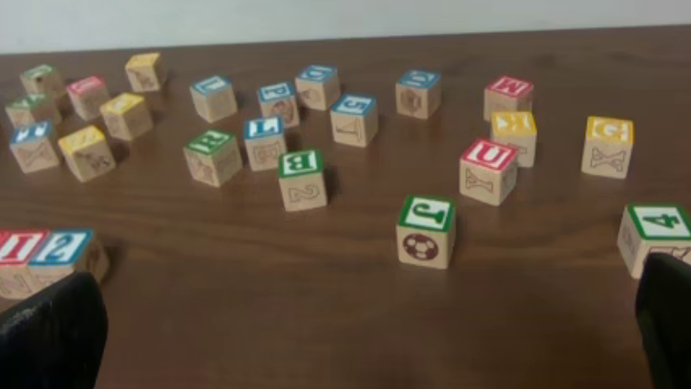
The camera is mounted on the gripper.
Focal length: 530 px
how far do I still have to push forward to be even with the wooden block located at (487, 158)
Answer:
9.5 inches
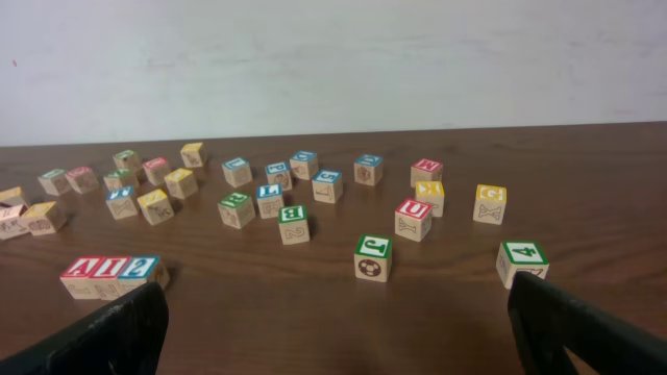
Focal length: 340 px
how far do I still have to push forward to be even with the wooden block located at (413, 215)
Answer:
9.2 inches
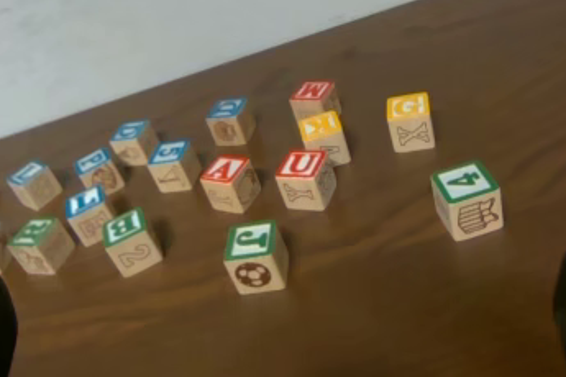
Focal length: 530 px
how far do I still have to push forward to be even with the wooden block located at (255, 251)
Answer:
7.1 inches
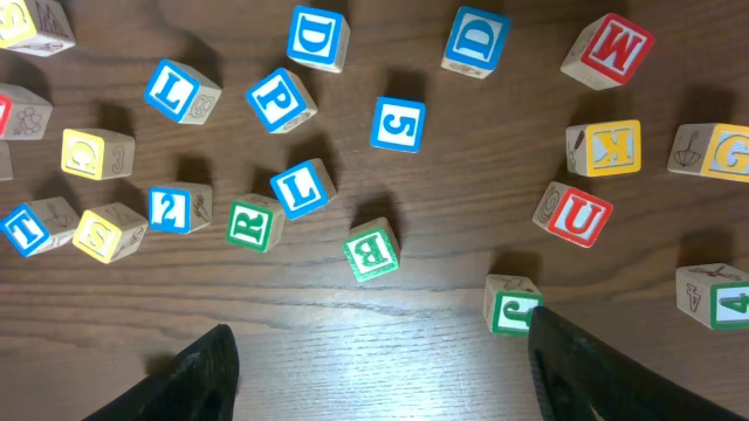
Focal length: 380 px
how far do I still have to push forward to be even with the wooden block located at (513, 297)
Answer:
5.0 inches
